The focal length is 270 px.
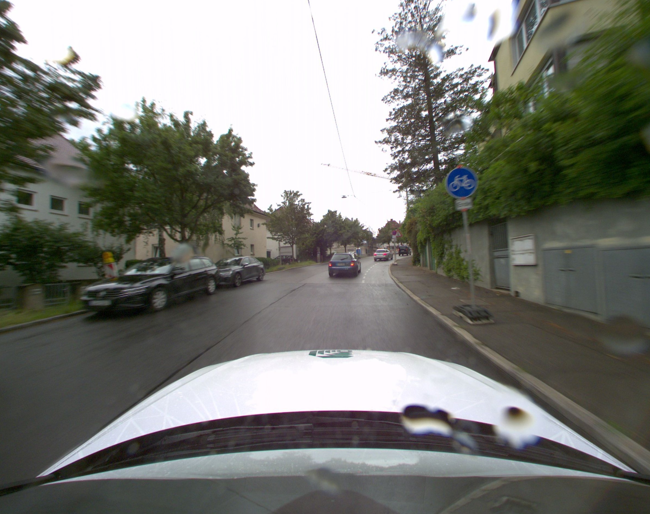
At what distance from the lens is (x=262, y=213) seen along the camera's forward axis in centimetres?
3208

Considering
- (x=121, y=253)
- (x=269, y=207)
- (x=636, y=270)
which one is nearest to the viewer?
(x=636, y=270)

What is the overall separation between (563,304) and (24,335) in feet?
36.6

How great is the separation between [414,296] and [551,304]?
10.3 ft

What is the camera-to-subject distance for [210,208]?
1479cm

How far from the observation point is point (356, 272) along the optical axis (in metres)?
15.5

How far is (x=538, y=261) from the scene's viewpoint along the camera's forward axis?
20.1ft

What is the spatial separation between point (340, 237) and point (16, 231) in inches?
1255

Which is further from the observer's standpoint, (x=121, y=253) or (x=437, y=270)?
(x=121, y=253)

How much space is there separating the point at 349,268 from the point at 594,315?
1079 centimetres

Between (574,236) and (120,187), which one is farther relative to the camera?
(120,187)

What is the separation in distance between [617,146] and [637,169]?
1.26ft

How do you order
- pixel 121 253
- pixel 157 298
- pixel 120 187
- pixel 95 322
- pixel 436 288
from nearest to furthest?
pixel 95 322 → pixel 157 298 → pixel 436 288 → pixel 120 187 → pixel 121 253

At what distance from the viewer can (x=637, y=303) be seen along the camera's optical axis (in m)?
4.01

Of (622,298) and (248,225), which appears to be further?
(248,225)

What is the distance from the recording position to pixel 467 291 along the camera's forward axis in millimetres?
8246

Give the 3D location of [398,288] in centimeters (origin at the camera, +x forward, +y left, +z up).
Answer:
(1021, -284, -117)

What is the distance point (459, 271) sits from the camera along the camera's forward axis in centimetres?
1071

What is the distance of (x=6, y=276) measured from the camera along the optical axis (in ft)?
44.8

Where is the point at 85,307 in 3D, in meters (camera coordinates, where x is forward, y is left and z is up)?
(6.67, 5.93, -1.21)

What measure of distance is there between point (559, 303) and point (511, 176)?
286cm

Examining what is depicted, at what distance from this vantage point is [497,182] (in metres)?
6.26

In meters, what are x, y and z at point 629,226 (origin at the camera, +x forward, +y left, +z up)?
(4.05, -4.71, 0.47)
